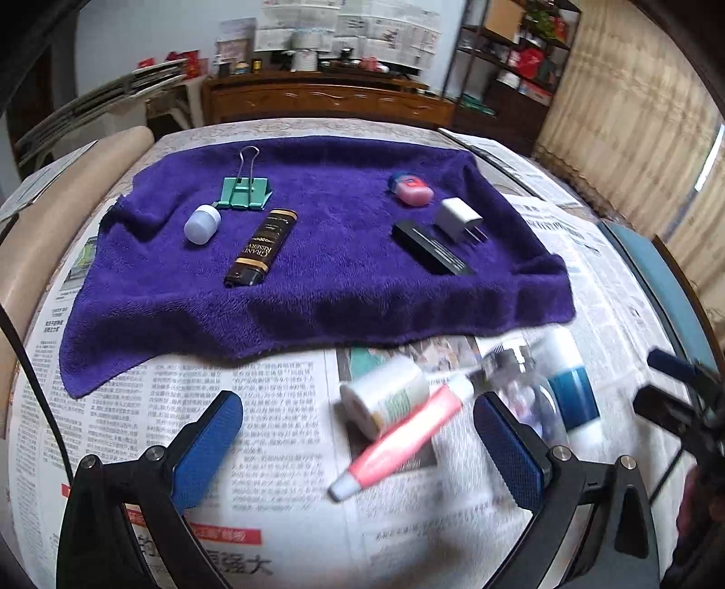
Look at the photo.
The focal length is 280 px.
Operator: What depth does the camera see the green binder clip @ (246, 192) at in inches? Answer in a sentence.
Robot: From where the picture was taken, the green binder clip @ (246, 192) is about 7.9 inches away.
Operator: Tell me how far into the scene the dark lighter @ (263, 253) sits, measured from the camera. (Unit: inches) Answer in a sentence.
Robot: The dark lighter @ (263, 253) lies at roughly 6.4 inches from the camera.
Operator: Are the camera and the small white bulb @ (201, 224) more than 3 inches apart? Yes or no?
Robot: yes
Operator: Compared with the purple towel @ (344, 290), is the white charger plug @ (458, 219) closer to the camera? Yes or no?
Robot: no
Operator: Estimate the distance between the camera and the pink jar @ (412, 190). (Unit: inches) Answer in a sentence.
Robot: The pink jar @ (412, 190) is at a depth of 8.8 inches.
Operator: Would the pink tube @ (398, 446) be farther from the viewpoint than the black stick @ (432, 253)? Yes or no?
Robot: no
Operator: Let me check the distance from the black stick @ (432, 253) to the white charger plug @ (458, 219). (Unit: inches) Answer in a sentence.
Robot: The actual distance between the black stick @ (432, 253) and the white charger plug @ (458, 219) is close to 1.7 inches.
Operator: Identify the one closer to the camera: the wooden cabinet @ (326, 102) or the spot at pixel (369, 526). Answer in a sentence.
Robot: In the comparison between the wooden cabinet @ (326, 102) and the spot at pixel (369, 526), the closer to the camera is the spot at pixel (369, 526).
